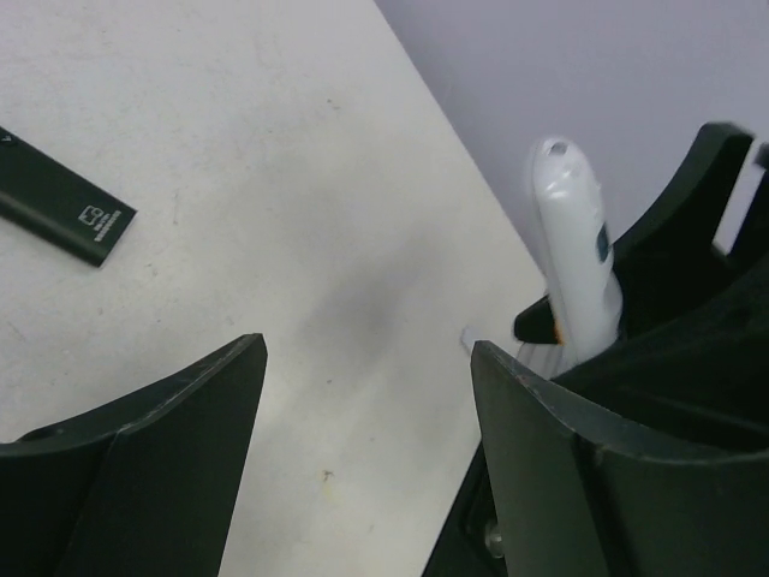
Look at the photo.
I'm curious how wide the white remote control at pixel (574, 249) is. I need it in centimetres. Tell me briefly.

It measures about 2.4 cm.

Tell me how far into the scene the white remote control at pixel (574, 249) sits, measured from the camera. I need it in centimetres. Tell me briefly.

Estimated at 16.2 cm.

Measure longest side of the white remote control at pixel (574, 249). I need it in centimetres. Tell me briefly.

8.2 cm, roughly.

